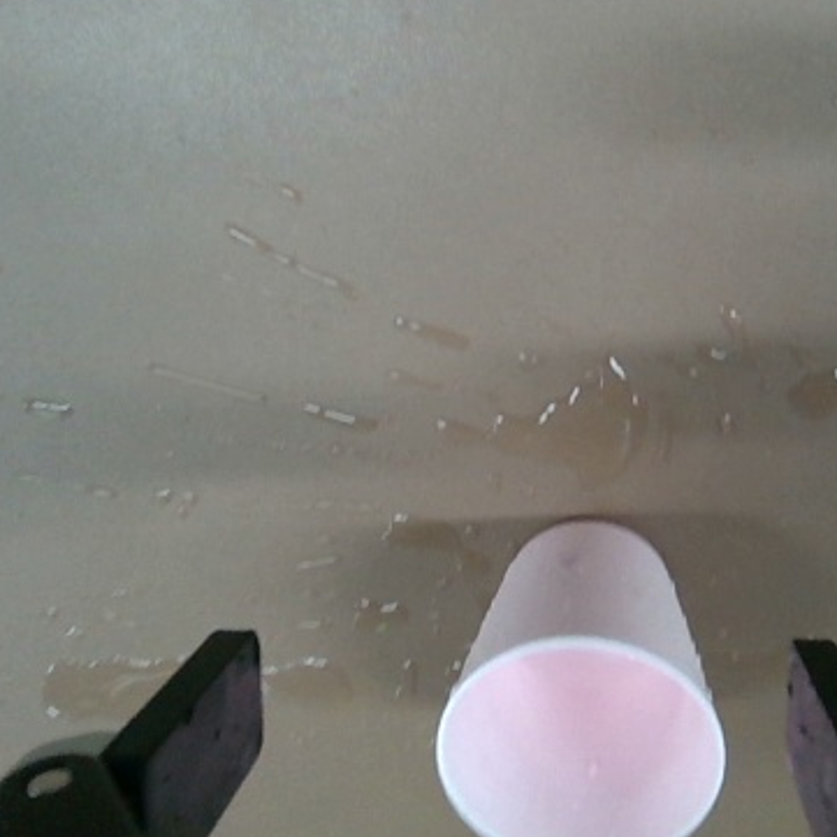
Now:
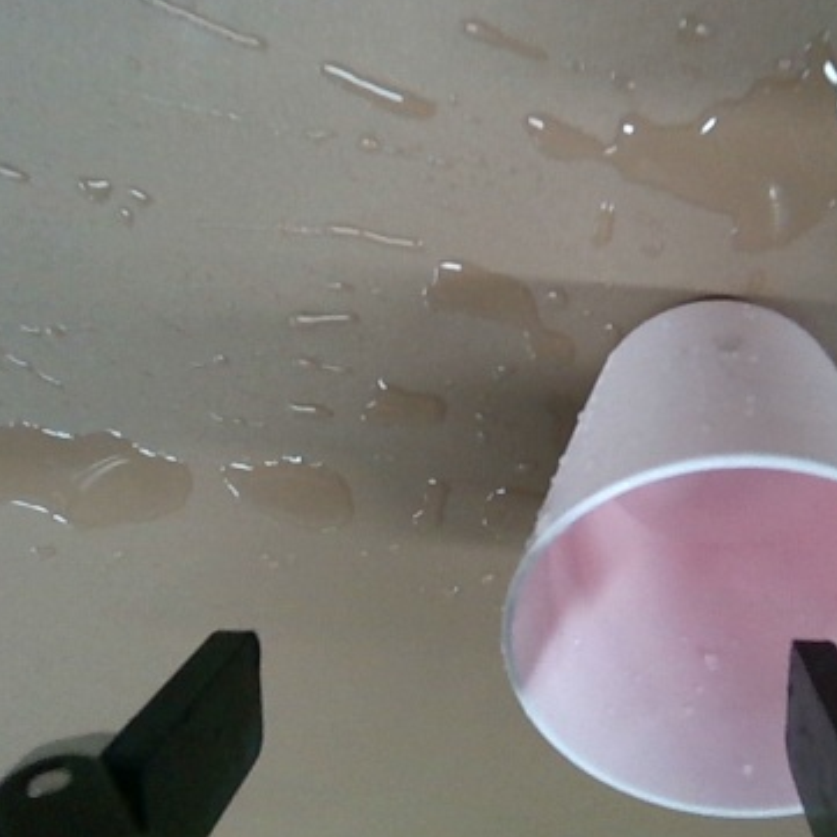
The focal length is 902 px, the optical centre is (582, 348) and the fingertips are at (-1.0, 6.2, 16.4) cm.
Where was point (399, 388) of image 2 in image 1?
[375, 603]
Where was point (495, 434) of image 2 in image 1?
[445, 626]
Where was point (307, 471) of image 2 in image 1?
[317, 668]
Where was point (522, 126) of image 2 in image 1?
[433, 428]
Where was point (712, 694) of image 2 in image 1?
[592, 793]
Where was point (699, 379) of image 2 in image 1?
[543, 588]
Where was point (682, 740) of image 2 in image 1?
[573, 826]
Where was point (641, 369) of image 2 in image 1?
[520, 578]
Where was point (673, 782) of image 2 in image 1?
out of view
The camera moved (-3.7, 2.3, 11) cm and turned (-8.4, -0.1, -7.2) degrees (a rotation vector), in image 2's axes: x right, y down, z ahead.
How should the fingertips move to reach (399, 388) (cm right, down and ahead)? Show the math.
In image 1: (375, 603)
Lens distortion: small
Corrected for the turn = (375, 603) rotated by (8.4, 0.1, 7.2) degrees = (361, 438)
Shift in y = 438 - 388 = 50 px
Pixels from centre = 438 - 348 = 90 px
Depth = (focal length * move down - pixels from centre * move ahead) / shift = (902 * 2.3 - 90 * 11) / 50 = (2074.6 - 990) / 50 = 1084.6 / 50 = 21.7 cm
Right of the camera = (x - centre x) * depth / focal length = (399 - 582) * 21.7 / 902 = -4.4 cm
Down from the camera = (y - centre y) * depth / focal length = (388 - 348) * 21.7 / 902 = 1.0 cm
From the fingertips = (right, down, depth) - fingertips = (-4.4, 1.0, 21.7) - (-1.0, 6.2, 16.4) = (-3.4, -5.2, 5.3) cm
Between the fingers? no
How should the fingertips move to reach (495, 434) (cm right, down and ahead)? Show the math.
In image 1: (445, 626)
Lens distortion: small
Corrected for the turn = (445, 626) rotated by (8.4, 0.1, 7.2) degrees = (426, 468)
Shift in x = 426 - 495 = -69 px
Pixels from centre = 426 - 582 = -156 px
Depth = (focal length * move right - pixels from centre * move ahead) / shift = (902 * (-3.7) - (-156) * 11) / (-69) = (-3337.4 - (-1716)) / (-69) = -1621.4 / (-69) = 23.5 cm
Right of the camera = (x - centre x) * depth / focal length = (495 - 582) * 23.5 / 902 = -2.3 cm
Down from the camera = (y - centre y) * depth / focal length = (434 - 348) * 23.5 / 902 = 2.2 cm
From the fingertips = (right, down, depth) - fingertips = (-2.3, 2.2, 23.5) - (-1.0, 6.2, 16.4) = (-1.3, -4.0, 7.1) cm
Between the fingers? no
